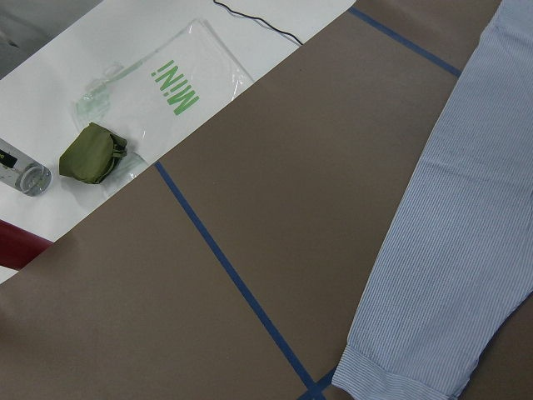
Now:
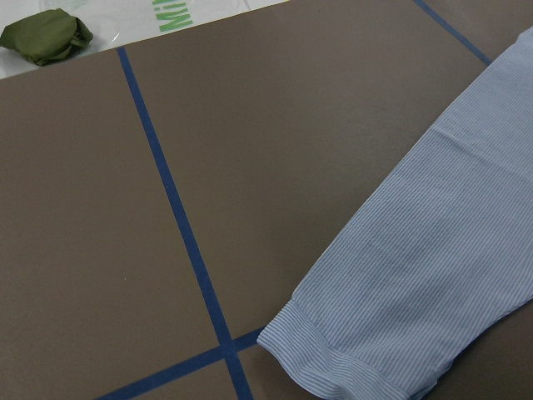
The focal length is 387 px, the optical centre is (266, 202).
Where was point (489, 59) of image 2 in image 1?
[458, 70]
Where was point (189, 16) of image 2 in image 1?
[194, 92]
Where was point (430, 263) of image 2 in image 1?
[445, 284]
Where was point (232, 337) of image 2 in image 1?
[315, 381]
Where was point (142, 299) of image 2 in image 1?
[244, 368]
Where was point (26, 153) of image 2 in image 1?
[125, 278]
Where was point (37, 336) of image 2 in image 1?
out of view
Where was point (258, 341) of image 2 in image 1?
[332, 383]
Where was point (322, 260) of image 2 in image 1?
[362, 304]
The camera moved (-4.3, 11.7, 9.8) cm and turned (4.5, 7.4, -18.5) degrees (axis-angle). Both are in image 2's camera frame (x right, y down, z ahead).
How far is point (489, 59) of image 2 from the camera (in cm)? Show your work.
In image 1: (458, 70)
Lens distortion: small
Corrected for the turn = (458, 70) rotated by (-4.5, -7.4, 18.5) degrees = (422, 164)
Disparity in y = 164 - 59 = 105 px
Pixels from centre = 164 - 202 = -38 px
Depth = (focal length * move down - pixels from centre * move ahead) / disparity = (387 * 11.7 - (-38) * 9.8) / 105 = (4527.9 - (-372.4)) / 105 = 4900.3 / 105 = 46.7 cm
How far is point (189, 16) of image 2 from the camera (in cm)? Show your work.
In image 1: (194, 92)
Lens distortion: small
Corrected for the turn = (194, 92) rotated by (-4.5, -7.4, 18.5) degrees = (178, 96)
Disparity in y = 96 - 16 = 80 px
Pixels from centre = 96 - 202 = -106 px
Depth = (focal length * move down - pixels from centre * move ahead) / disparity = (387 * 11.7 - (-106) * 9.8) / 80 = (4527.9 - (-1038.8)) / 80 = 5566.7 / 80 = 69.6 cm
